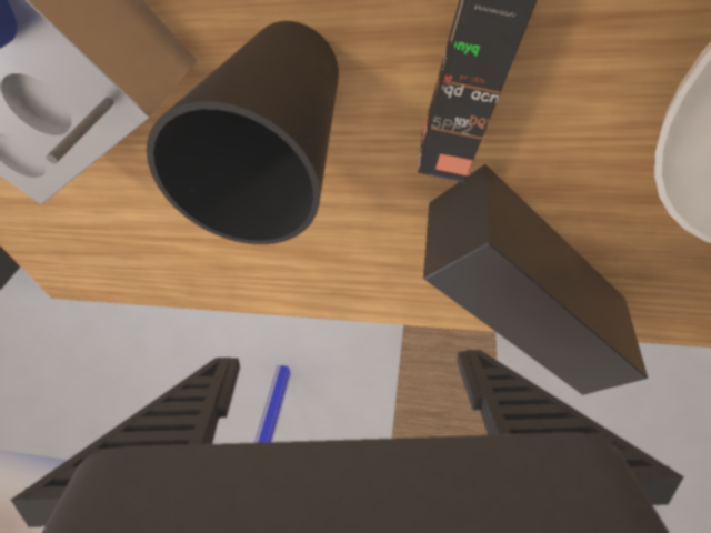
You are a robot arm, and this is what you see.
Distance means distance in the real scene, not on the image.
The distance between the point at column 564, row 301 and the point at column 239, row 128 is 218mm.
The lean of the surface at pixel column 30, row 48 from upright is 90 deg.
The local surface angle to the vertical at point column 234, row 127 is 6 deg.
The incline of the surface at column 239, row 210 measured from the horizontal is 84 deg.
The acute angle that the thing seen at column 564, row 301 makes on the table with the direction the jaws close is 41 deg.
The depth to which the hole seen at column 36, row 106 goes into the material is 8mm.
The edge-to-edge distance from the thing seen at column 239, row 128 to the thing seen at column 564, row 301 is 91mm.
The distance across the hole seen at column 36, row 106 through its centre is 35mm.
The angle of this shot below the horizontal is 41 deg.
